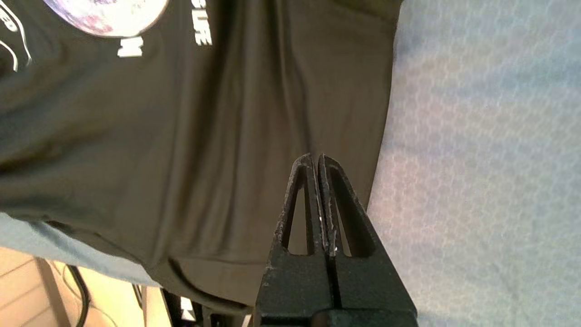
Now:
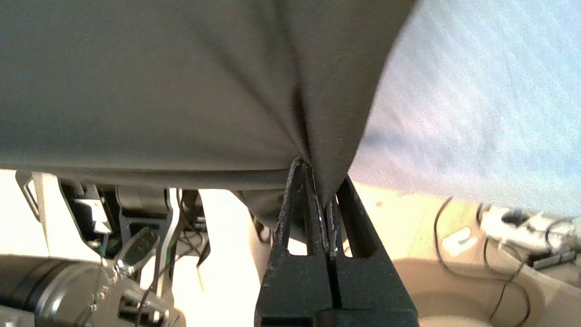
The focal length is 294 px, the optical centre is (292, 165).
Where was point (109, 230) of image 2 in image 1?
[193, 319]
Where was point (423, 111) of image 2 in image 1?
[439, 298]
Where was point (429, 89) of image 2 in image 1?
[440, 284]
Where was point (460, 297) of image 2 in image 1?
out of view
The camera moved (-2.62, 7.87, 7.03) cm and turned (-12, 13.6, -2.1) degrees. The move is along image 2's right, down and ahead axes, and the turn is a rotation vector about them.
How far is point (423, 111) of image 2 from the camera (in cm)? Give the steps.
Same point in image 1: (439, 298)
Lens distortion: small
Without the rotation = (439, 298) rotated by (12, -13.6, 2.1) degrees = (350, 225)
Shift in y = 225 - 111 = 114 px
Pixels from centre = 225 - 165 = 60 px
Depth = (focal length * move down - pixels from centre * move ahead) / shift = (294 * 7.87 - 60 * 7.03) / 114 = (2313.78 - 421.8) / 114 = 1891.98 / 114 = 16.6 cm
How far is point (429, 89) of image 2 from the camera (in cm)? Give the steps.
Same point in image 1: (440, 284)
Lens distortion: small
Without the rotation = (440, 284) rotated by (12, -13.6, 2.1) degrees = (352, 214)
Shift in y = 214 - 89 = 125 px
Pixels from centre = 214 - 165 = 49 px
Depth = (focal length * move down - pixels from centre * move ahead) / shift = (294 * 7.87 - 49 * 7.03) / 125 = (2313.78 - 344.47) / 125 = 1969.31 / 125 = 15.8 cm
